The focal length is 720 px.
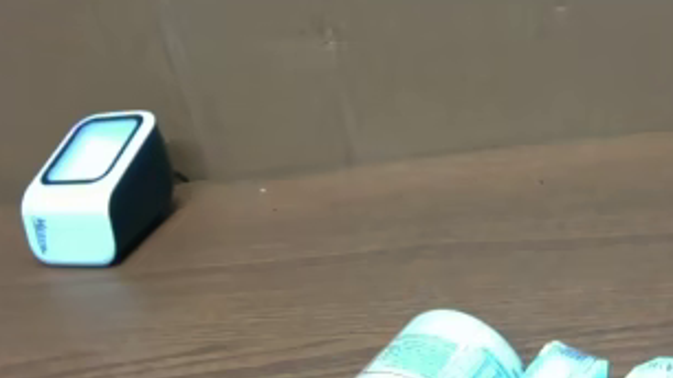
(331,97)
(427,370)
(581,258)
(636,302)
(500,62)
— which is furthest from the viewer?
(331,97)

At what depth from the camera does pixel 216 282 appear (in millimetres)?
518

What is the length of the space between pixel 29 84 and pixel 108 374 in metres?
0.38

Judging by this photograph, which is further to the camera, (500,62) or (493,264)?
(500,62)

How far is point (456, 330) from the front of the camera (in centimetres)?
30.2

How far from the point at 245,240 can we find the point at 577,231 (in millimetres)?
251

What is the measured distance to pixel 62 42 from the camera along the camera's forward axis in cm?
67.9

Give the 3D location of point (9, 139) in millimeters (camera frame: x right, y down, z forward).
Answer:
(-336, -51, 745)

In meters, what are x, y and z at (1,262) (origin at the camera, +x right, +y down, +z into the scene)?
(-0.290, 0.064, 0.627)

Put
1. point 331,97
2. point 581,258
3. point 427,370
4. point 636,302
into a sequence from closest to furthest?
point 427,370 → point 636,302 → point 581,258 → point 331,97

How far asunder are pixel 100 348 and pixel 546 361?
0.990 ft

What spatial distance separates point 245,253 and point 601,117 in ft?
1.05

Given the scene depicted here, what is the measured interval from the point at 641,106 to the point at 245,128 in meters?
0.35

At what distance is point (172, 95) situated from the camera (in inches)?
26.73

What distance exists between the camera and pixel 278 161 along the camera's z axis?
68.8 cm

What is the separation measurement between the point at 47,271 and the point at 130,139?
5.03 inches

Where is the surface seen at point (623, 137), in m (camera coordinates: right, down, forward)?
(0.241, -0.043, 0.590)

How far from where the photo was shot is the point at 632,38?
22.26 inches

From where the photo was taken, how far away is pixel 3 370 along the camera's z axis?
1.552 feet

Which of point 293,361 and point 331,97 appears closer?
point 293,361

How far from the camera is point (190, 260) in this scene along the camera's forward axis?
0.56 metres

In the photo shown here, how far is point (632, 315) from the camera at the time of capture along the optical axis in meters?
0.39
